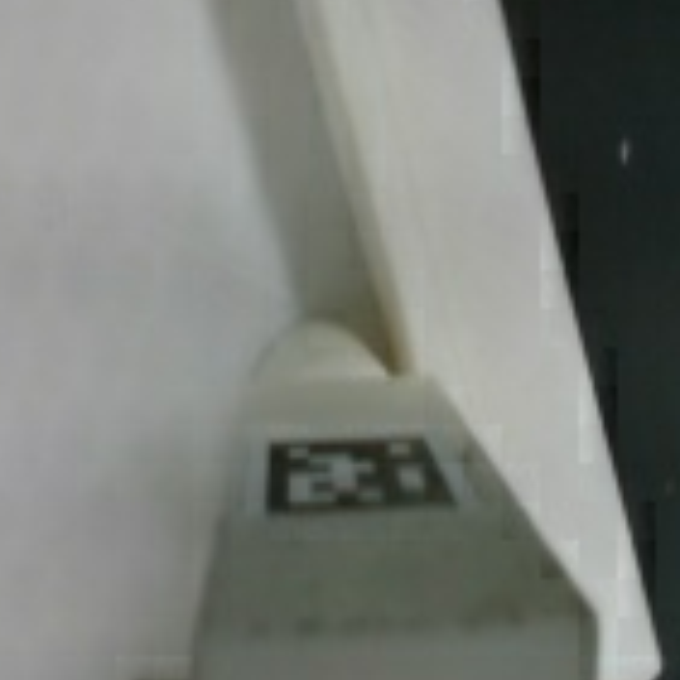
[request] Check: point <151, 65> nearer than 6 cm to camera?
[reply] No
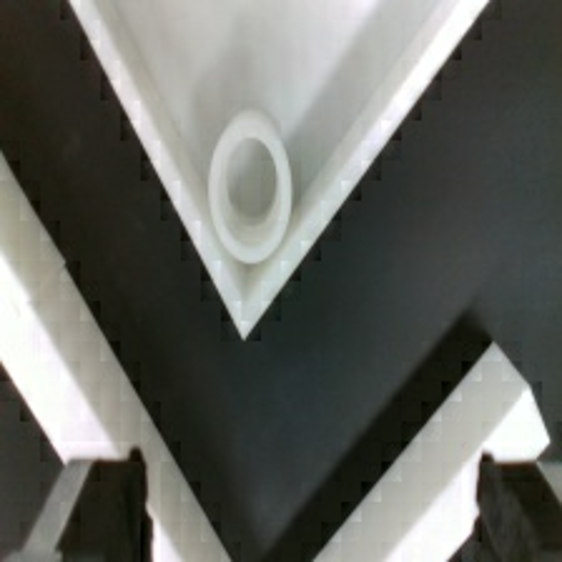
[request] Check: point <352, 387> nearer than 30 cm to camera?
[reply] Yes
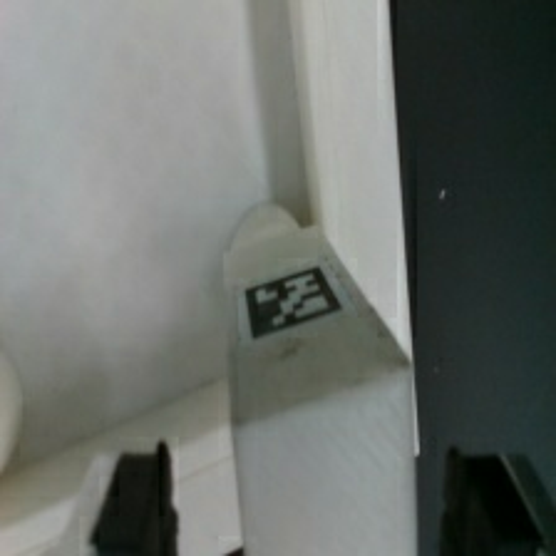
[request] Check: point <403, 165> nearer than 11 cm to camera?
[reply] No
